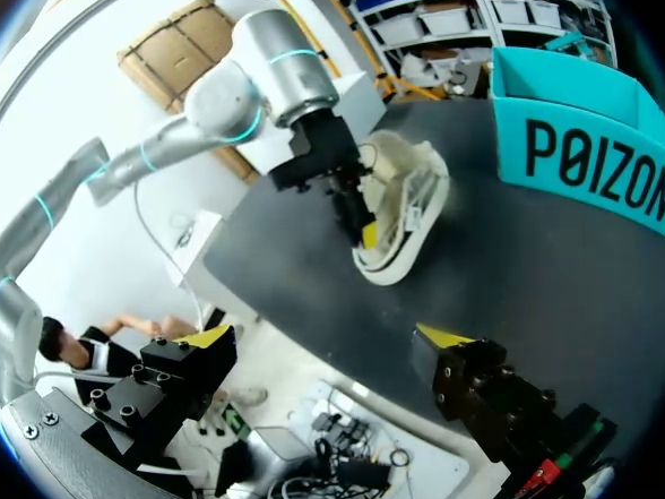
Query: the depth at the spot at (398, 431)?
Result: 68.1 centimeters
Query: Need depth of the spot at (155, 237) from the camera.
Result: 122.9 centimeters
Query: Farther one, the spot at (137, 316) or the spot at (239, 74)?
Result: The spot at (137, 316)
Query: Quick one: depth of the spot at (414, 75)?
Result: 196.3 centimeters
